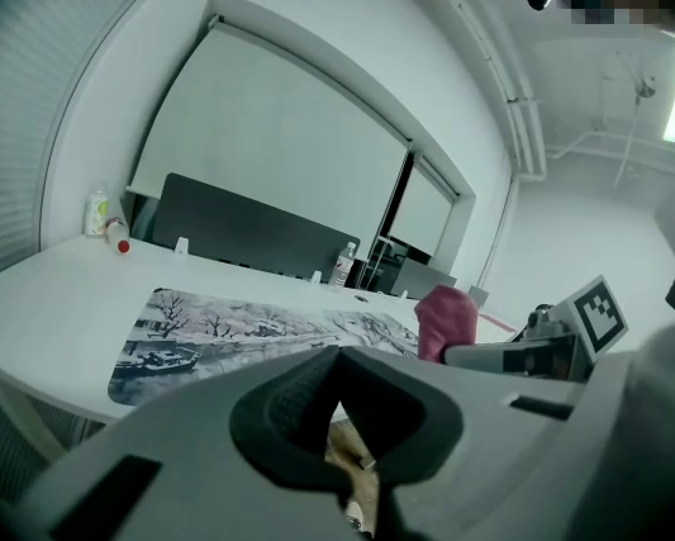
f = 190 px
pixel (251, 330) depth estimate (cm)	38
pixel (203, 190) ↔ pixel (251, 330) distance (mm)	477
